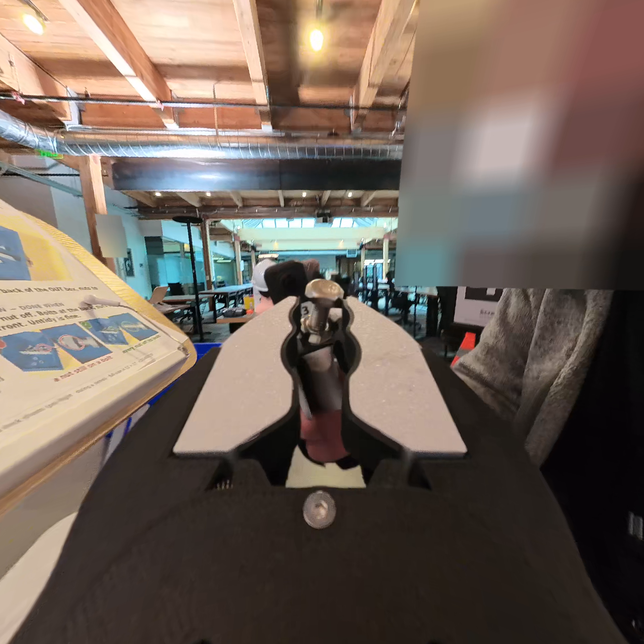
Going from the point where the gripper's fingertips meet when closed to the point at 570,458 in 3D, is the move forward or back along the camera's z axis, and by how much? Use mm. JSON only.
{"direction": "forward", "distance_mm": 128}

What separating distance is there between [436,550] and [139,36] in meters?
4.292

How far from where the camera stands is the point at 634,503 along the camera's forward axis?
21.7 centimetres

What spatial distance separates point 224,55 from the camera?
2.917m

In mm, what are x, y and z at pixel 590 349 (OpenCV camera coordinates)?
(250, 26, 251)

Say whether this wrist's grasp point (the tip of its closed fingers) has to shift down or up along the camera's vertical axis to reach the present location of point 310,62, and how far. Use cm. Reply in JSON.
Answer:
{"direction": "up", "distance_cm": 290.8}

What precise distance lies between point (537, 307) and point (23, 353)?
17.47 inches

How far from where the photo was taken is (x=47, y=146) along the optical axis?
324.6 centimetres

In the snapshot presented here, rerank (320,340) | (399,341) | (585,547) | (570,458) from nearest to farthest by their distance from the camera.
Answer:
(399,341) → (320,340) → (585,547) → (570,458)

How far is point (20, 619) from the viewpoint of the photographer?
0.197 metres

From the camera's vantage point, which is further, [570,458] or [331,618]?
[570,458]

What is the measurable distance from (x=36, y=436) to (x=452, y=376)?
0.565ft

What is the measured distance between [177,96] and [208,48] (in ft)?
3.137

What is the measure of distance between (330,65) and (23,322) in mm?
4151

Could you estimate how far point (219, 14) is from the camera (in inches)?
97.63

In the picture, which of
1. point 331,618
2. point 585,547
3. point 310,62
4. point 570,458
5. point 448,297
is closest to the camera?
point 331,618

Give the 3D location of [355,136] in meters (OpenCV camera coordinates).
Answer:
(0.442, -2.485, 3.616)

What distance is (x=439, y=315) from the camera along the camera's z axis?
4.165 metres

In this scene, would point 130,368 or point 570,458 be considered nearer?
point 130,368

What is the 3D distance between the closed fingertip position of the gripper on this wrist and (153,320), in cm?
24.4

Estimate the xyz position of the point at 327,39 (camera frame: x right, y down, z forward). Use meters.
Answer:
(0.060, -2.879, 2.749)

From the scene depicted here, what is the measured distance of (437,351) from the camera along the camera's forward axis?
11.637 ft

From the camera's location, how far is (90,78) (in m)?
3.204

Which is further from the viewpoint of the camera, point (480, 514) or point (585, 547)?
point (585, 547)

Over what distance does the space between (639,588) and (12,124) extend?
504.4 centimetres

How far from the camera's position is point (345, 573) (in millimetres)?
42

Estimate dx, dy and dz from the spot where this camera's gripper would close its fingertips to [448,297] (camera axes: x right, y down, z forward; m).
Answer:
(0.381, -0.063, 0.671)
